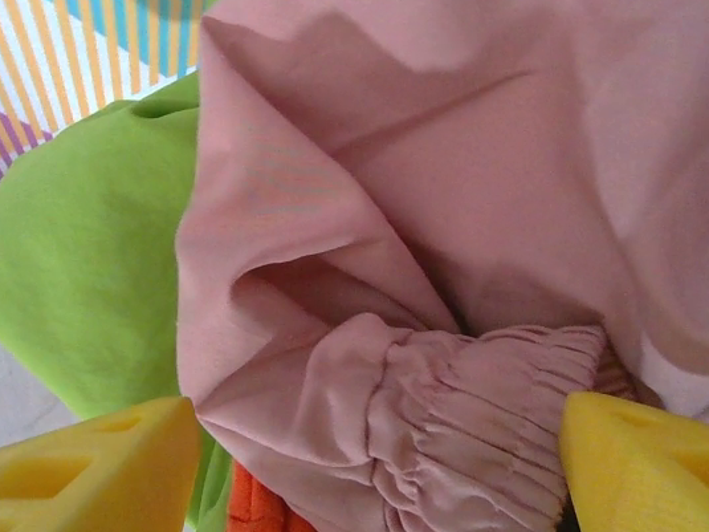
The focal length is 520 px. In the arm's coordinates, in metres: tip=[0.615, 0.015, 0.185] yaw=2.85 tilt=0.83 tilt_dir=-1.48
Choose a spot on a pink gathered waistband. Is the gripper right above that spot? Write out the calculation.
Pink gathered waistband: pixel (494, 423)
Going straight down, the gripper lands at: (402, 418)
Error right in the picture ≈ 0.018 m
Error up in the picture ≈ -0.001 m
Picture right, in the arm's axes = (cos(yaw), sin(yaw)) = (cos(2.85), sin(2.85)) = (-0.958, 0.287)
Picture up, in the arm's axes = (-sin(yaw), cos(yaw)) = (-0.287, -0.958)
Move = error right × picture right + error up × picture up = 0.018 × (-0.958, 0.287) + (-0.001) × (-0.287, -0.958) = (-0.017, 0.006) m
Goal = tip + move = (0.615, 0.015) + (-0.017, 0.006) = (0.598, 0.021) m
Distance to move = √((-0.017)² + 0.006²) = 0.018 m
Lined up (within 0.02 m)? 0.018 < 0.02, so yes
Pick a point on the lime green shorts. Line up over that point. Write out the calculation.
Lime green shorts: pixel (84, 264)
Going straight down, the gripper lands at: (402, 418)
Error right in the picture ≈ -0.087 m
Error up in the picture ≈ 0.039 m
Picture right, in the arm's axes = (cos(yaw), sin(yaw)) = (cos(2.85), sin(2.85)) = (-0.958, 0.287)
Picture up, in the arm's axes = (-sin(yaw), cos(yaw)) = (-0.287, -0.958)
Move = error right × picture right + error up × picture up = -0.087 × (-0.958, 0.287) + 0.039 × (-0.287, -0.958) = (0.072, -0.062) m
Goal = tip + move = (0.615, 0.015) + (0.072, -0.062) = (0.687, -0.047) m
Distance to move = √(0.072² + (-0.062)²) = 0.095 m
Lined up before moving (within 0.02 m)? 0.095 ≥ 0.02, so no
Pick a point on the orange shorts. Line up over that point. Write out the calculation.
Orange shorts: pixel (256, 519)
Going straight down, the gripper lands at: (402, 418)
Error right in the picture ≈ -0.043 m
Error up in the picture ≈ -0.024 m
Picture right, in the arm's axes = (cos(yaw), sin(yaw)) = (cos(2.85), sin(2.85)) = (-0.958, 0.287)
Picture up, in the arm's axes = (-sin(yaw), cos(yaw)) = (-0.287, -0.958)
Move = error right × picture right + error up × picture up = -0.043 × (-0.958, 0.287) + (-0.024) × (-0.287, -0.958) = (0.048, 0.011) m
Goal = tip + move = (0.615, 0.015) + (0.048, 0.011) = (0.663, 0.026) m
Distance to move = √(0.048² + 0.011²) = 0.049 m
Lined up before moving (within 0.02 m)? 0.049 ≥ 0.02, so no
